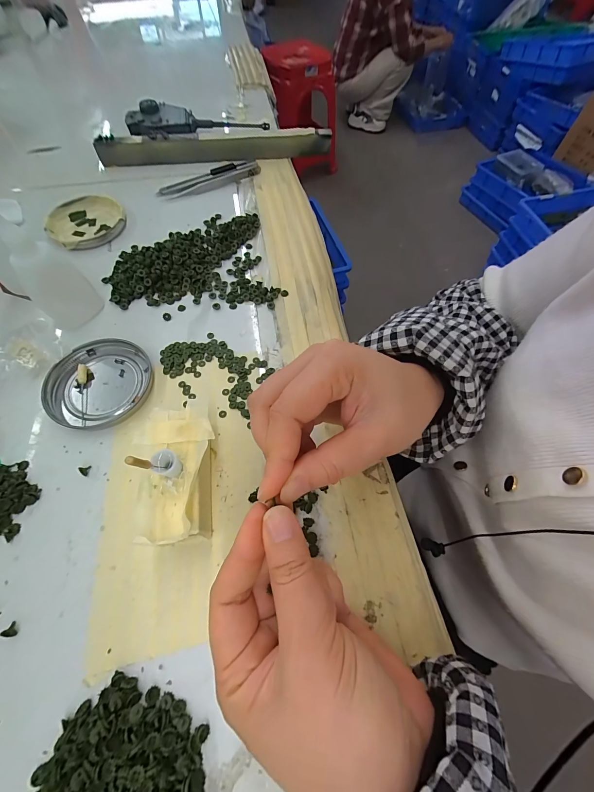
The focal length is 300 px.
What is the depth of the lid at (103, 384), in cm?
24.1
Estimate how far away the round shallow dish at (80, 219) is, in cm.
33.4
